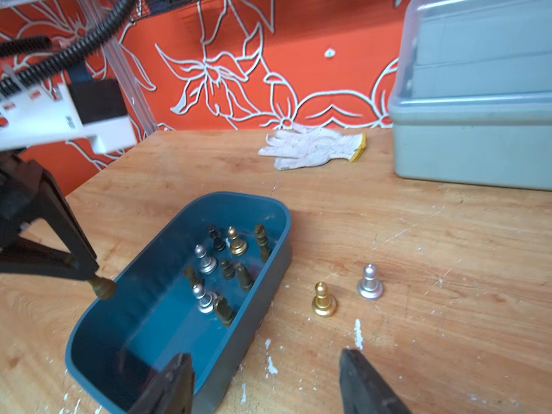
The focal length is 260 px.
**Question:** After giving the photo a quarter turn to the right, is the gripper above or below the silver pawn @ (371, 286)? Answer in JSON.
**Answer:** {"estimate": "above"}

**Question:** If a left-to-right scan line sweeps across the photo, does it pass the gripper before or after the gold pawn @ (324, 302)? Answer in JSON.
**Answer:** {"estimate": "before"}

